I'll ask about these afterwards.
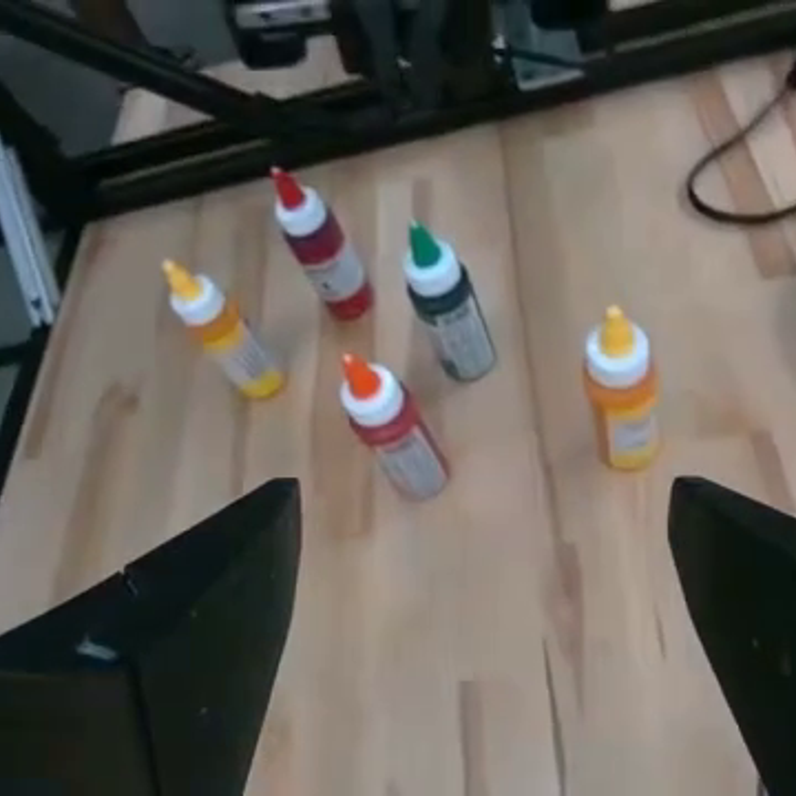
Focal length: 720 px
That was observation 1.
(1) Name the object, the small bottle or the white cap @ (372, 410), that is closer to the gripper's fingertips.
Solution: white cap
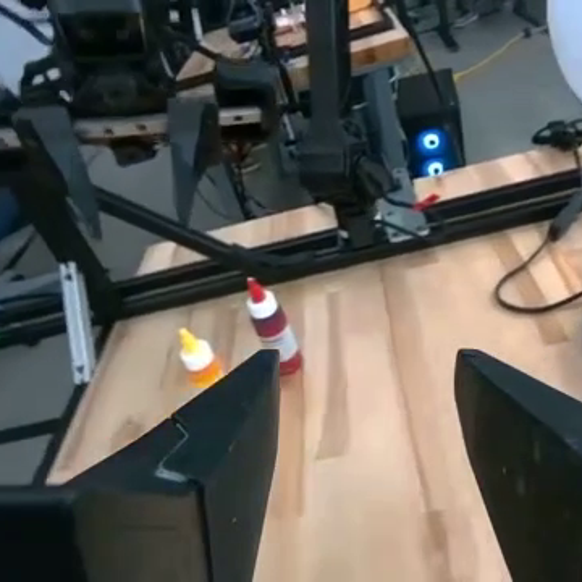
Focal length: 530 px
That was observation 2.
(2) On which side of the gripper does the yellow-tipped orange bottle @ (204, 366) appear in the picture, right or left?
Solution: left
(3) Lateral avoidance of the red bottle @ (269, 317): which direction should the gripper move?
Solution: right
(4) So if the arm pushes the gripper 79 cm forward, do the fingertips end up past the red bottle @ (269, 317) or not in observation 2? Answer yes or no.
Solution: yes
